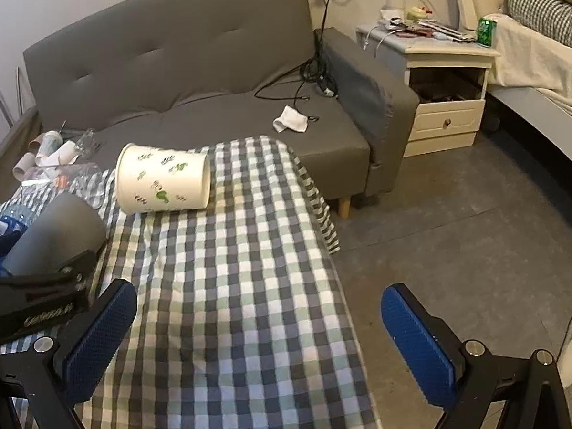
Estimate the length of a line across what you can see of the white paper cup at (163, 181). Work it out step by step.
True size ≈ 5.6 cm
Edges: (163, 150), (163, 210)
Apparent size = 210 - 150 = 60 px
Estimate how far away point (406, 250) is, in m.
0.788
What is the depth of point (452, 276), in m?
0.695
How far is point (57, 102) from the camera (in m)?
0.947
